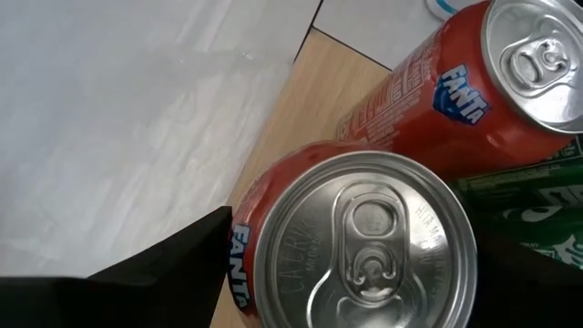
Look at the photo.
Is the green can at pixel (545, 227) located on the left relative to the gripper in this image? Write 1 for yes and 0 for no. 0
